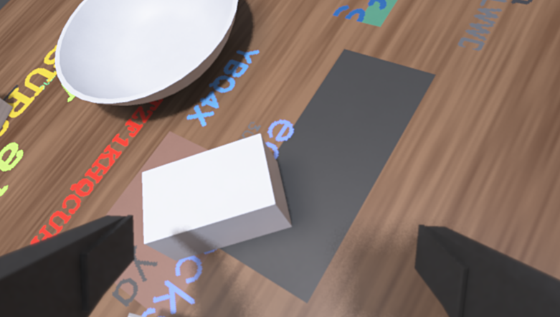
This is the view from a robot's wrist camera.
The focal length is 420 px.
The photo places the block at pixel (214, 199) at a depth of 190 millimeters.
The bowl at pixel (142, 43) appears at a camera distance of 299 millimeters.
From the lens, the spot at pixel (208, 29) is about 287 millimeters away.
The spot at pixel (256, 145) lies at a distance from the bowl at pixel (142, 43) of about 154 millimeters.
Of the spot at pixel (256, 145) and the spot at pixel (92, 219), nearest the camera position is the spot at pixel (256, 145).
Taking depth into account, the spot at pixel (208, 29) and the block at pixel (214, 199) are 146 millimeters apart.
